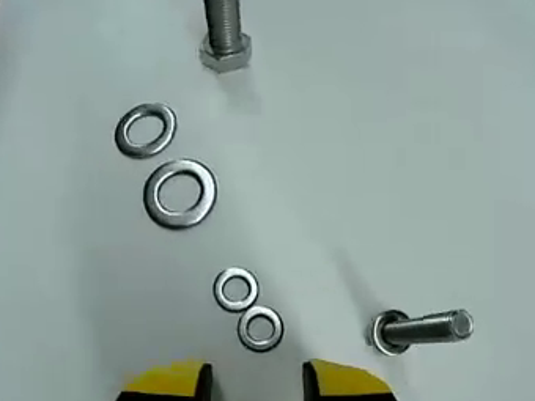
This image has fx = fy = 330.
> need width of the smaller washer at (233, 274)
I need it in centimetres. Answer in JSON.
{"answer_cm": 1.8}
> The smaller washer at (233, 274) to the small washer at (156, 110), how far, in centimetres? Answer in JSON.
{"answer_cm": 10.2}
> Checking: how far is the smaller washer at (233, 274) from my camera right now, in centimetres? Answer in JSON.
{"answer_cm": 14.3}
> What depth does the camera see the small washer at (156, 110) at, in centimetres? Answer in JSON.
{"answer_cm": 17.7}
